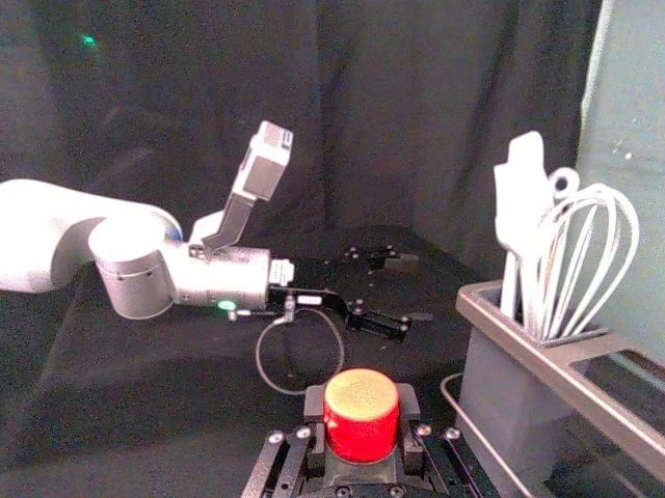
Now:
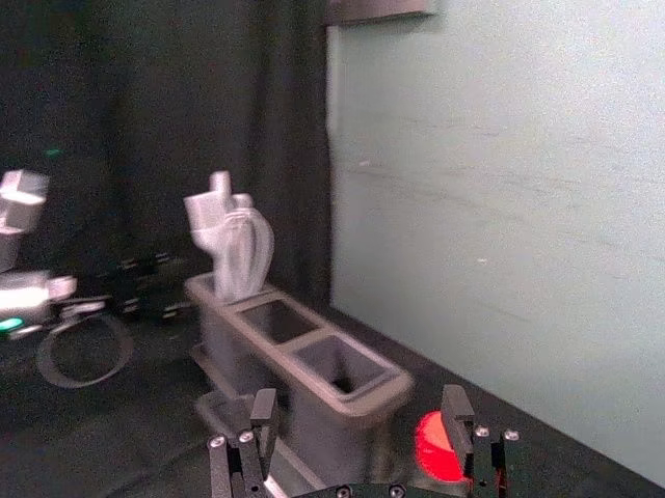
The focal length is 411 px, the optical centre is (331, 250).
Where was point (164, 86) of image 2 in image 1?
[391, 57]
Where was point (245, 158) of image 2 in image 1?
[467, 144]
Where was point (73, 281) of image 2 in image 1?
[291, 266]
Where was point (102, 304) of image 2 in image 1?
[323, 298]
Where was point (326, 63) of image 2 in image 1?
[595, 24]
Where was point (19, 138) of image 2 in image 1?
[248, 110]
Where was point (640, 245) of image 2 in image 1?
out of view
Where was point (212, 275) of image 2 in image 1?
[490, 287]
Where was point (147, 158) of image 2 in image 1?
[360, 137]
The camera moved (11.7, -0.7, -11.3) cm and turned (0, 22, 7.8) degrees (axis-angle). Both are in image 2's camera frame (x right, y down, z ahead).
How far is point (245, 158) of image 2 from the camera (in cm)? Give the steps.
Match in image 1: (467, 144)
Lens distortion: small
Corrected for the turn = (467, 144) rotated by (0, -22, -7.8) degrees = (290, 142)
Shift in x = 290 - 245 = 45 px
Pixels from centre = 290 - 331 = -41 px
Depth = (focal length * move right - pixels from centre * move ahead) / shift = (411 * 11.7 - (-41) * (-11.3)) / 45 = (4808.7 - 463.3) / 45 = 4345.4 / 45 = 96.6 cm
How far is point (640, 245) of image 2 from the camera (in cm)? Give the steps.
Match in image 1: out of view, so can't triangulate
Depth ~ 60.5 cm
